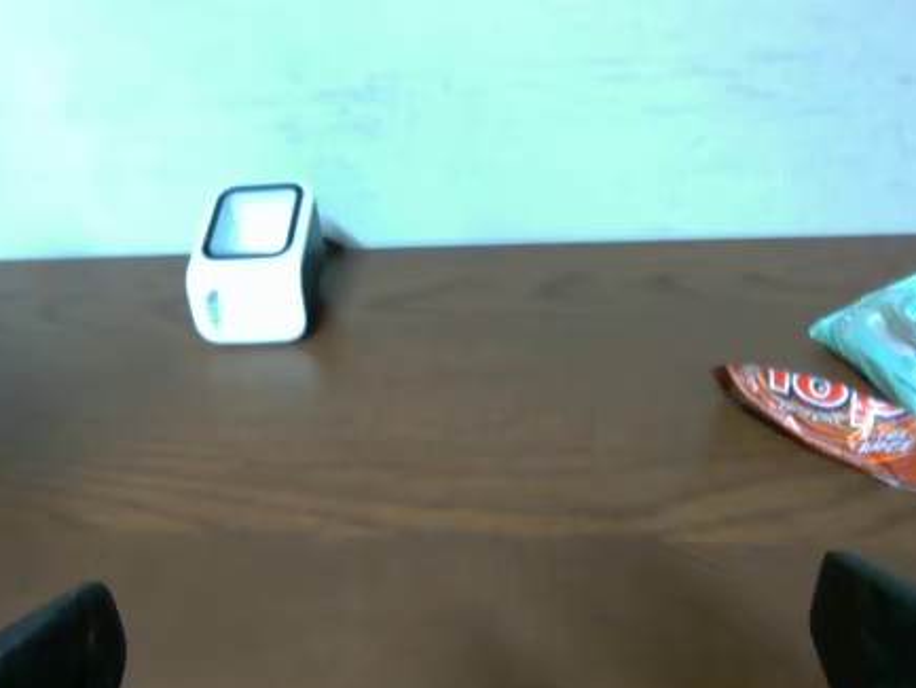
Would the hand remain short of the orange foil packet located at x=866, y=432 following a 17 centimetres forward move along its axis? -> yep
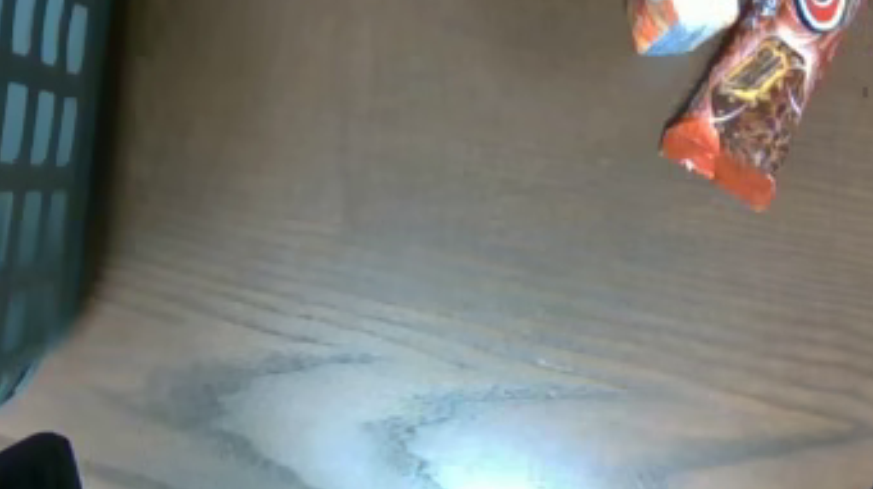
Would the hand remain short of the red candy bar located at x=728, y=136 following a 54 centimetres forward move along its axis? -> nope
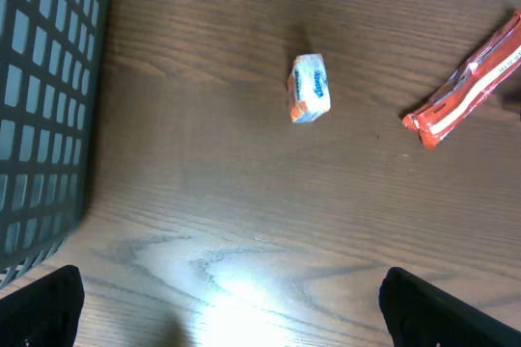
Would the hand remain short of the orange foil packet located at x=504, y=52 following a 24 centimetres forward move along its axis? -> yep
